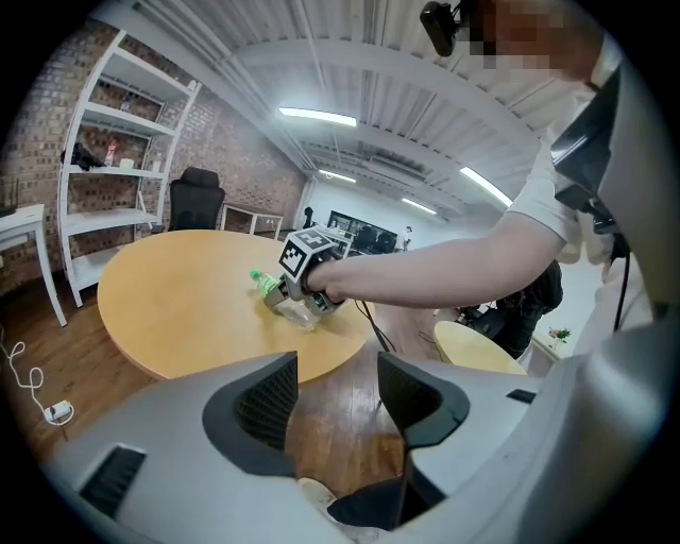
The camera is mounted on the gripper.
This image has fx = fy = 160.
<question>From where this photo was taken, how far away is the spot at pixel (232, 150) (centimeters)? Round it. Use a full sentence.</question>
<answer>The z-distance from the camera to the spot at pixel (232, 150) is 208 centimeters.</answer>
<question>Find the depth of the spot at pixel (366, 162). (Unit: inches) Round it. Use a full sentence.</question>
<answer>Along the camera's viewing axis, the spot at pixel (366, 162) is 131 inches out.</answer>
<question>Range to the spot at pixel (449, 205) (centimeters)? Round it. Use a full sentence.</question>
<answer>Along the camera's viewing axis, the spot at pixel (449, 205) is 384 centimeters out.</answer>
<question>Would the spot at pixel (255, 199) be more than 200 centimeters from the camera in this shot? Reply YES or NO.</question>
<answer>YES</answer>
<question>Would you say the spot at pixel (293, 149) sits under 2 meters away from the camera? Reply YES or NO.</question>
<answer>NO</answer>
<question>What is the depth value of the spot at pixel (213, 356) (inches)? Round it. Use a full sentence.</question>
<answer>The estimated depth of the spot at pixel (213, 356) from the camera is 8 inches.</answer>
